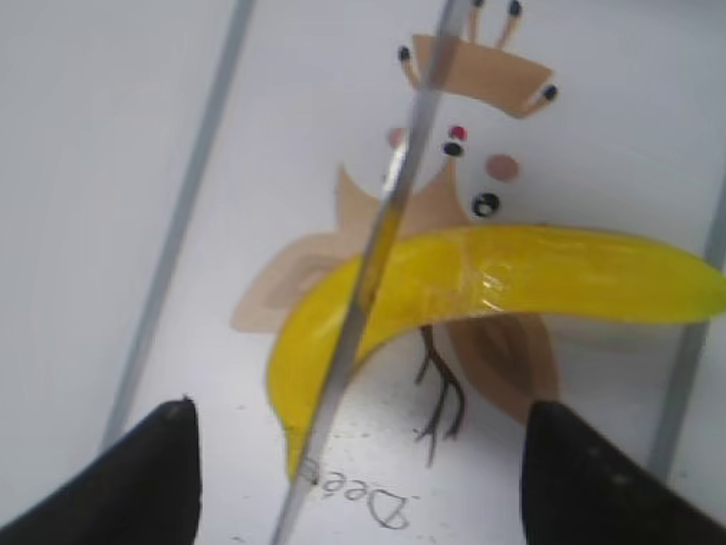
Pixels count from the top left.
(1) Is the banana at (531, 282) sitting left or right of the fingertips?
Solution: Right.
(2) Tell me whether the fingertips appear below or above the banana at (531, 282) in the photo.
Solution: Below.
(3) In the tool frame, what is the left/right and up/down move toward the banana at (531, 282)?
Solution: Right: 64 millimetres, down: 23 millimetres.
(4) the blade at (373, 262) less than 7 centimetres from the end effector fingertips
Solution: Nope.
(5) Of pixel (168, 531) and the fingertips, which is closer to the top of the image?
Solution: The fingertips.
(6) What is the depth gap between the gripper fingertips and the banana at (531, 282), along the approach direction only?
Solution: 139 millimetres.
